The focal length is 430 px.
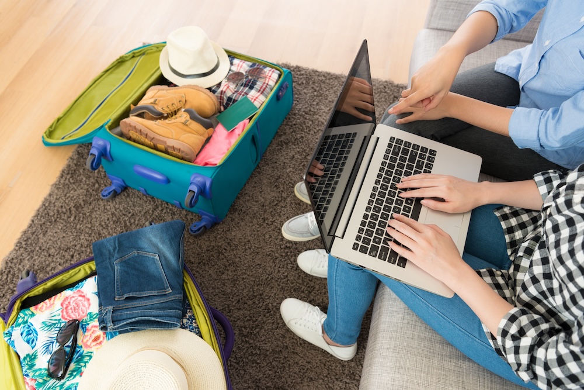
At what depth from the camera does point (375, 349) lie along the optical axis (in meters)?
0.94

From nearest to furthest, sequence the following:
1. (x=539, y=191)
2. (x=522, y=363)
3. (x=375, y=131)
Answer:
(x=522, y=363), (x=539, y=191), (x=375, y=131)

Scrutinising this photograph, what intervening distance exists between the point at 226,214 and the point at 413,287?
793 mm

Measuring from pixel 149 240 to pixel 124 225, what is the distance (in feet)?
1.35

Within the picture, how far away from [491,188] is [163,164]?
2.97 feet

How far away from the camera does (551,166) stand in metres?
1.04

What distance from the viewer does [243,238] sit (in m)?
1.45

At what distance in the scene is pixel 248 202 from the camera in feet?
4.99

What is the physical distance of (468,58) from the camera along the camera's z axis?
1345 millimetres

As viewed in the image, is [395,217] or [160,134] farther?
[160,134]

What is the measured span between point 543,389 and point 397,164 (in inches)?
20.8

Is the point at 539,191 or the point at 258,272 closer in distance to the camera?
the point at 539,191

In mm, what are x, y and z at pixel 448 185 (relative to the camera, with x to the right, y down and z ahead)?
(340, -20, 928)

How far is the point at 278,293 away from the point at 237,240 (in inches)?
9.1

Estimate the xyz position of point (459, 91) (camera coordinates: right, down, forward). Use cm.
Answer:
(44, -27, 112)

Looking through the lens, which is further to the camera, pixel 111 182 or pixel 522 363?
pixel 111 182

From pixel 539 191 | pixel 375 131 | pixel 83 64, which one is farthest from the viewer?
pixel 83 64

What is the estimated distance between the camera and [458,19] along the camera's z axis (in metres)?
1.38

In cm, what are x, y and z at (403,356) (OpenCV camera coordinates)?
(24, 34, 90)

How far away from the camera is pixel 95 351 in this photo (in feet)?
3.12

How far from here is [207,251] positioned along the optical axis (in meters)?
1.43

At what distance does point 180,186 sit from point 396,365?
32.5 inches

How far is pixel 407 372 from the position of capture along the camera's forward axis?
2.87 ft
